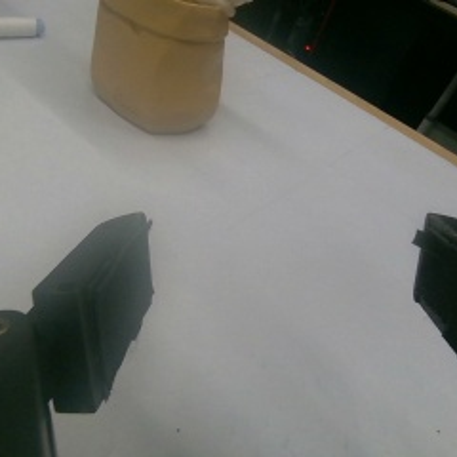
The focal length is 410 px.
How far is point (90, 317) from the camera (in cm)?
6.8
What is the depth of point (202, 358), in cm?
15.4
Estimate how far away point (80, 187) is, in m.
0.200
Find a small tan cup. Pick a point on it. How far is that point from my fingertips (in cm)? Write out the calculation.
Where the fingertips would meet: at (283, 260), depth ≈ 11.2 cm
Small tan cup: at (157, 54), depth ≈ 22.6 cm
Ahead = object depth − fingertip depth = 22.6 − 11.2 = 11.4 cm
Right of the fingertips ≈ -6.0 cm
Down from the fingertips ≈ -10.5 cm
Straight-line distance = √(ahead² + right² + down²) = √(11.4² + (-6.0)² + (-10.5)²) = 16.6 cm
